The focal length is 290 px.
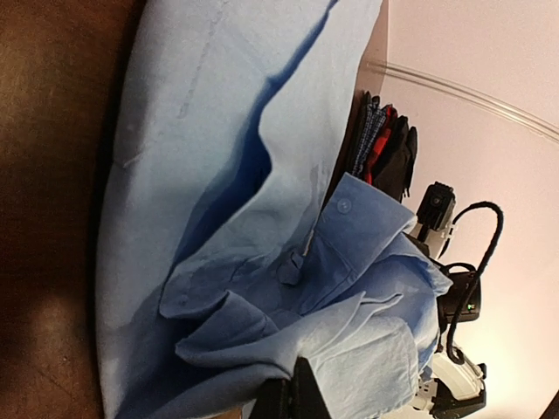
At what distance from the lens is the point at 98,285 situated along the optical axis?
0.07 meters

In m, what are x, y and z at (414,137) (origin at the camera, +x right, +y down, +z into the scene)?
(0.212, -0.135, 0.446)

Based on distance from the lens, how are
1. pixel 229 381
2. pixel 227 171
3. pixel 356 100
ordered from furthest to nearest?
pixel 356 100
pixel 227 171
pixel 229 381

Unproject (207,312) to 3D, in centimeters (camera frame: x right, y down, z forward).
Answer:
(-3.1, 3.7, 10.8)

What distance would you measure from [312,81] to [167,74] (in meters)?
0.09

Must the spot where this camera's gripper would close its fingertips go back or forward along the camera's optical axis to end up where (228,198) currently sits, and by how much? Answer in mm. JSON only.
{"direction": "forward", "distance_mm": 20}

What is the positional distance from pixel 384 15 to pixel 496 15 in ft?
0.68

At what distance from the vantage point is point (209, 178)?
0.10 meters

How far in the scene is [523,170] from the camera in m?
0.63

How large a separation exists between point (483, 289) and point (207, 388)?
0.84 metres

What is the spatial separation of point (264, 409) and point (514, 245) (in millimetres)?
865

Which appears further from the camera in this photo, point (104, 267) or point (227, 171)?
point (227, 171)

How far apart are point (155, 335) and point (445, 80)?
84.2 centimetres

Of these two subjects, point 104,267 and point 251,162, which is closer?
point 104,267

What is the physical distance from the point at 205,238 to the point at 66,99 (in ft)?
0.24

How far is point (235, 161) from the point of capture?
10.8cm

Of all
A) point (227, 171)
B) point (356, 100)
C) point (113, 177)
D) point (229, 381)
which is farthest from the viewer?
point (356, 100)

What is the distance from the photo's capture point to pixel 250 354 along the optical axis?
0.09 metres

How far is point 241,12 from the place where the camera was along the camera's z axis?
7.7 centimetres

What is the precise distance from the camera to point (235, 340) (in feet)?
0.35

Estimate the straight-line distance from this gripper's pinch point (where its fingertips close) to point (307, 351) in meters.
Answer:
0.01

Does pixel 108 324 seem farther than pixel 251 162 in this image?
No

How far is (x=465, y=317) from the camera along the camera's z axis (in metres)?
0.33

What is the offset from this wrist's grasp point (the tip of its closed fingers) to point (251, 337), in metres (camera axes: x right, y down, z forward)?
(-0.015, -0.007, 0.014)

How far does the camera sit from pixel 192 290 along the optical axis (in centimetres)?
10.8

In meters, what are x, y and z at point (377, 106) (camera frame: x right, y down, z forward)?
(0.142, -0.177, 0.424)

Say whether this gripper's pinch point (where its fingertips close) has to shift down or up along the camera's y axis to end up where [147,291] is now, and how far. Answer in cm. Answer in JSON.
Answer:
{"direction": "up", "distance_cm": 2.9}
